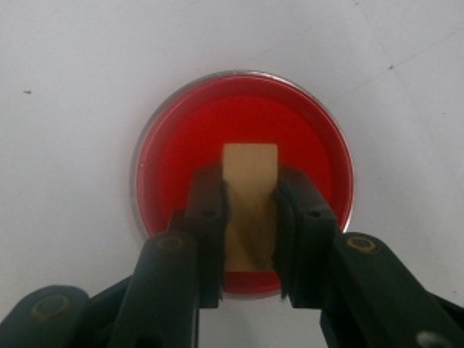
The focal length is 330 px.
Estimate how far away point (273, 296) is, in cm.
13.0
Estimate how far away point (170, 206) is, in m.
0.116
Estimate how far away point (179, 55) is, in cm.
12.9
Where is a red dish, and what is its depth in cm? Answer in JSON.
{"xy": [234, 107], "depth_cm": 11.8}
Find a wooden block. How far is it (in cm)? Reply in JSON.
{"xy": [249, 159], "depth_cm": 9.2}
